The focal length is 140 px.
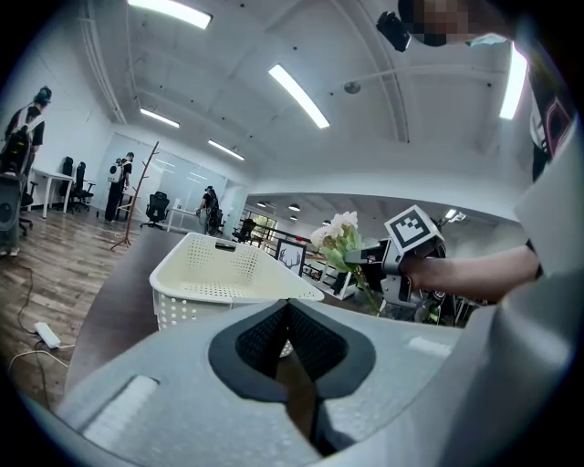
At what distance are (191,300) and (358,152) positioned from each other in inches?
140.50

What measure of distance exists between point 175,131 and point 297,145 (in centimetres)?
398.3

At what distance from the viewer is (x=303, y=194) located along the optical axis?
3.72 meters

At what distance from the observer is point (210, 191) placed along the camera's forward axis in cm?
307.9

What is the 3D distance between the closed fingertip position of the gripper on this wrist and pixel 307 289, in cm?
16.0

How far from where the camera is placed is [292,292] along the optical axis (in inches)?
11.35

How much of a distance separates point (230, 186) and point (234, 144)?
5.146 feet

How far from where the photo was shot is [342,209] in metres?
4.81

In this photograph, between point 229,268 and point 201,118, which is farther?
point 201,118

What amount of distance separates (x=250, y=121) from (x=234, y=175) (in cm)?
210.6

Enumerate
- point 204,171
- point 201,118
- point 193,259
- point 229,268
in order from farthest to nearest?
point 204,171 > point 201,118 > point 229,268 > point 193,259

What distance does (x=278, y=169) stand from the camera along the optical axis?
4.50 meters

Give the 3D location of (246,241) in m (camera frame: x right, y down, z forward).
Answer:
(-1.441, 0.345, 4.559)

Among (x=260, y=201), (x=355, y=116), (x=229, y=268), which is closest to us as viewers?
(x=229, y=268)

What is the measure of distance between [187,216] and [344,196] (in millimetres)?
4611

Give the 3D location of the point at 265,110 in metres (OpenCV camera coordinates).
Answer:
(-0.578, -2.992, 2.762)

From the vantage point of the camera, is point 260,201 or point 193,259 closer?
point 193,259

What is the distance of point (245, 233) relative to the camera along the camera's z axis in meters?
4.44

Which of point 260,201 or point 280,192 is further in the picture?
point 260,201

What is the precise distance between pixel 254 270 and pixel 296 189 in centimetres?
358.7

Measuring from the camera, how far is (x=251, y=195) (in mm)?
5336

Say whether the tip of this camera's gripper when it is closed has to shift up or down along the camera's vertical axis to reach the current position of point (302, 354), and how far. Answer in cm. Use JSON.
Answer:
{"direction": "down", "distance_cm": 3.7}

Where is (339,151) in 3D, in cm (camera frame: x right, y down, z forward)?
(123.8, -194.6, 300.3)

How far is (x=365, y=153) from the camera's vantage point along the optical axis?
256.7 cm

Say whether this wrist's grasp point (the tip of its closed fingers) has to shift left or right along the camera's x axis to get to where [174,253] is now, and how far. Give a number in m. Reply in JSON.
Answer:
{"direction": "left", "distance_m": 0.203}

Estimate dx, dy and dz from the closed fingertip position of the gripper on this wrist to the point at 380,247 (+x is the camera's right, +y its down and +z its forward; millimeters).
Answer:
(156, -24, 111)

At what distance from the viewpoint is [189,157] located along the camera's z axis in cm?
360.5
